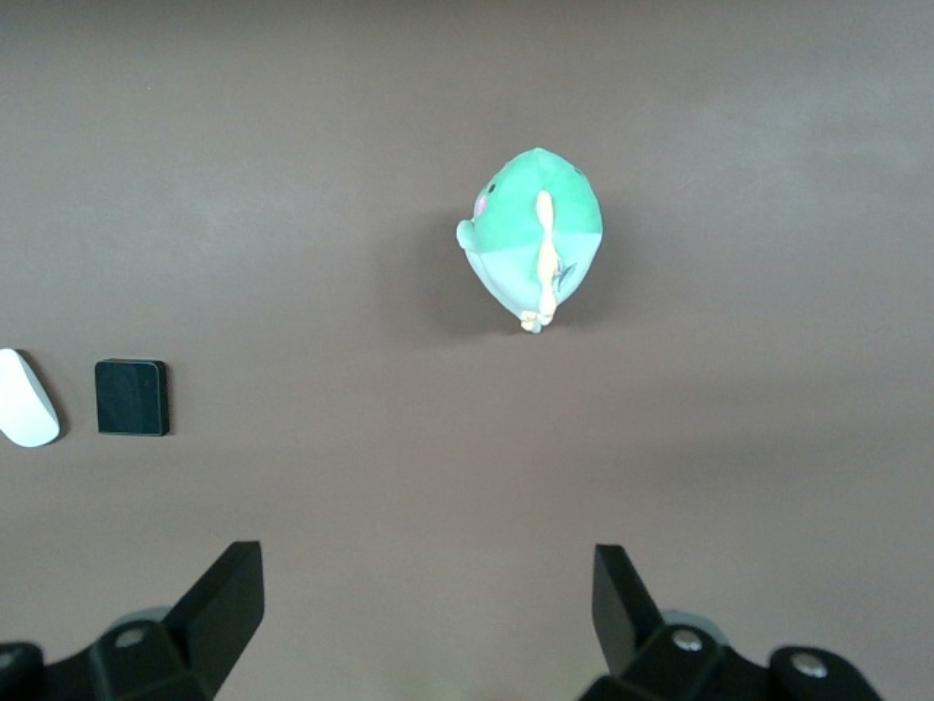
real distance the phone located at column 132, row 397 to the mouse located at column 26, row 399: 5 inches.
grip width for the phone located at column 132, row 397: 3 inches.
